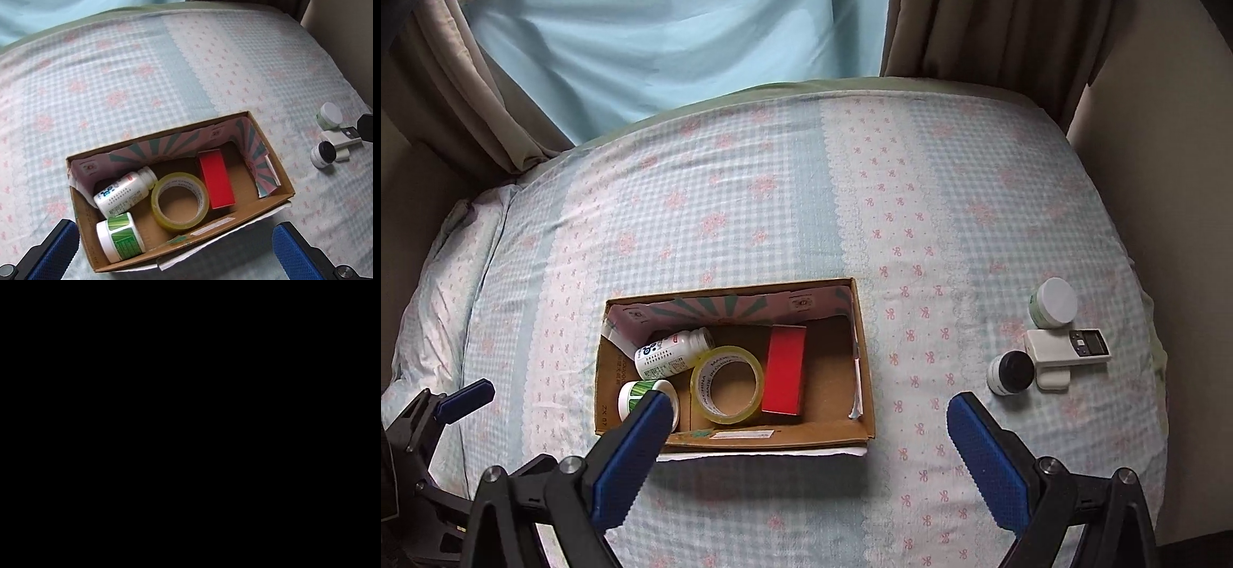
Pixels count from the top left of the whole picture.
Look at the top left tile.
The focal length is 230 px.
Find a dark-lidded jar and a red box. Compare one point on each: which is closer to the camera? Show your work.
Dark-lidded jar: pixel (322, 153), depth ≈ 42.9 cm
Red box: pixel (215, 179), depth ≈ 38.5 cm
Comparison: 38.5 < 42.9
Closer to the camera: red box
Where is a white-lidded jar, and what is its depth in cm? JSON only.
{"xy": [329, 115], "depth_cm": 47.1}
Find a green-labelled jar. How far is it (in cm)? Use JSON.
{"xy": [120, 241], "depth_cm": 30.1}
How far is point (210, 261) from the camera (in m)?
0.391
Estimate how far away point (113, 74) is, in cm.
50.0
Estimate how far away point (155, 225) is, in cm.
37.9
